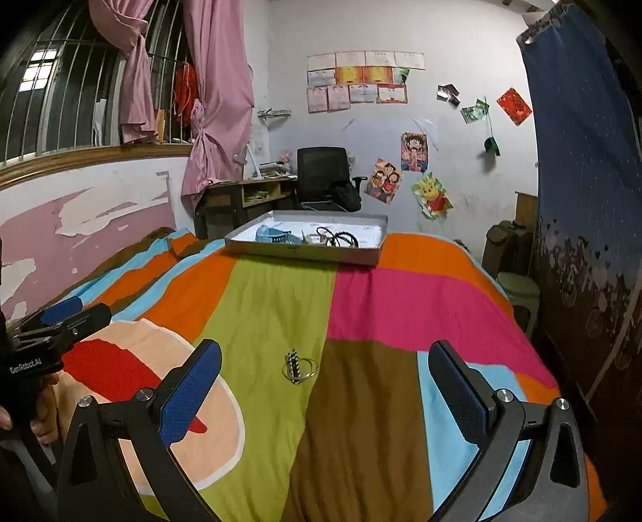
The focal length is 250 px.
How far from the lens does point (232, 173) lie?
1.658m

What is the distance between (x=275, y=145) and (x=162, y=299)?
7.171 feet

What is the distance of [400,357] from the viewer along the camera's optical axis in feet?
0.989

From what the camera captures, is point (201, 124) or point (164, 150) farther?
point (201, 124)

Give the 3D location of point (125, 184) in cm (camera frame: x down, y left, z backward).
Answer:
(-40.9, 94.0, -84.1)

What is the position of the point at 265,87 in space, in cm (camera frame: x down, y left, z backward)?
(-185.2, 57.8, -193.8)

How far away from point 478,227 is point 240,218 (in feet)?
6.694

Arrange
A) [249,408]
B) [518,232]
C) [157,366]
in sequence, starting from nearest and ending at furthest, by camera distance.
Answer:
[249,408] → [157,366] → [518,232]

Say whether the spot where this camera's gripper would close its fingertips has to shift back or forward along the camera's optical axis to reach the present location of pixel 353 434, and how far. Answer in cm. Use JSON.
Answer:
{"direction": "forward", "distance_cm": 8.9}

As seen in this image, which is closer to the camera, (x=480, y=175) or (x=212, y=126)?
(x=212, y=126)

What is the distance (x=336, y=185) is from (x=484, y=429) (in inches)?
72.04

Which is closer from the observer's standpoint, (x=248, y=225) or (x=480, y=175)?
(x=248, y=225)

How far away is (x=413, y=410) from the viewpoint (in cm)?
23.1

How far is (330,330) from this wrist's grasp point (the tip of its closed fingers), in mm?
253

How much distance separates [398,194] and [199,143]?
1.686 meters

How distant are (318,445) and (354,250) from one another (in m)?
0.316

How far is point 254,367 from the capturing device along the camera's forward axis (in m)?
0.331

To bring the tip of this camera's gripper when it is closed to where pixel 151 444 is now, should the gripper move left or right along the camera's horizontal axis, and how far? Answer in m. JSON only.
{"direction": "left", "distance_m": 0.047}

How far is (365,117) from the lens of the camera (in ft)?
6.244

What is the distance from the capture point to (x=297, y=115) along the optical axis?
6.672 feet

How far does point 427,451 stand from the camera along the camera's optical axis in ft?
0.599

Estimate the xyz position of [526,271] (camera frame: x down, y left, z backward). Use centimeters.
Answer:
(0.2, -108.9, -99.1)

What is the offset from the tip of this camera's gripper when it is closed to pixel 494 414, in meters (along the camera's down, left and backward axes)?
(0.009, -0.053, 0.076)

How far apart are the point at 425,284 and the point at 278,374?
282 millimetres

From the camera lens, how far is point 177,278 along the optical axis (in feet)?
1.690

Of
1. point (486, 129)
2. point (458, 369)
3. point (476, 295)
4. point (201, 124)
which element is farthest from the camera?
point (486, 129)

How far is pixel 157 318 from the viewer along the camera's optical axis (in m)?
0.388
